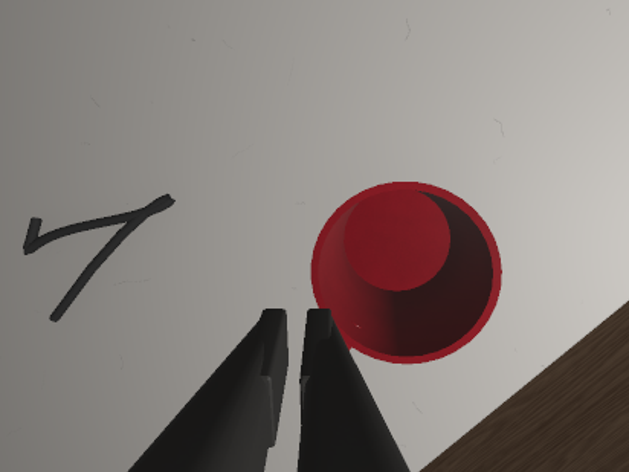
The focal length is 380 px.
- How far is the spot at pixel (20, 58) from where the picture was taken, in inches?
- about 10.4 in
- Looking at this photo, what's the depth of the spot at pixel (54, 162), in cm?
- about 27.1 cm
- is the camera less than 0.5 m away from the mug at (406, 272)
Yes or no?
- yes
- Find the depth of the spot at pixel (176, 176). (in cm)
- about 25.6 cm
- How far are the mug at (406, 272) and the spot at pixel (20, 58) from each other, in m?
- about 0.299 m
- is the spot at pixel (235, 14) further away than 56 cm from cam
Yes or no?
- no
